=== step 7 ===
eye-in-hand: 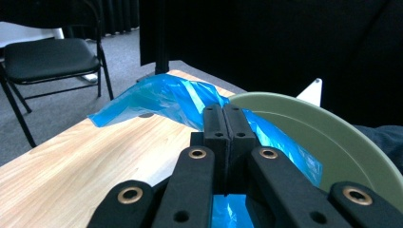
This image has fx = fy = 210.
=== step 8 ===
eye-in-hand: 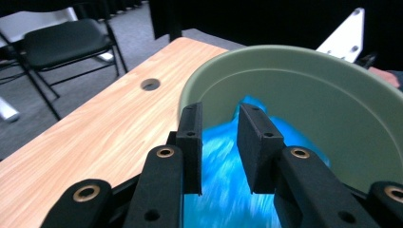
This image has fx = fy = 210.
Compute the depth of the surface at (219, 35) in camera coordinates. Close to 152.9 centimetres.
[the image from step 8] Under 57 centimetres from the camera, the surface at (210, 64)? Yes.
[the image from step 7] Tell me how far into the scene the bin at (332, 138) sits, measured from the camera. Estimated at 29.3 centimetres.
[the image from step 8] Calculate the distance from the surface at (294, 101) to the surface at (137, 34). ~202.0 centimetres
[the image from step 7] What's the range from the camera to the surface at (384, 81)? Depth: 107.2 centimetres.
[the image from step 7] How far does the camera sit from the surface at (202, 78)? It's about 177.1 centimetres away.
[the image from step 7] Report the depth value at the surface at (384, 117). Somewhere near 114.6 centimetres.
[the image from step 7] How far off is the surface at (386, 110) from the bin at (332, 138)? About 117.5 centimetres, straight-line.
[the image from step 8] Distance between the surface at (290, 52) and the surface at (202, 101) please Around 13.2 centimetres, point to point.
